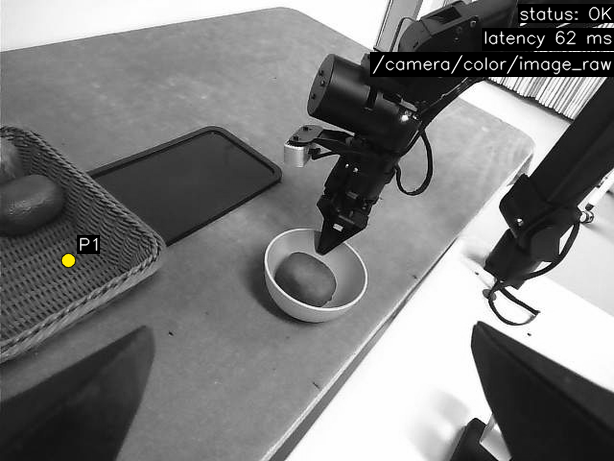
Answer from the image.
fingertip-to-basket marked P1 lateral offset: 267 mm left.
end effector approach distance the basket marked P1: 328 mm.
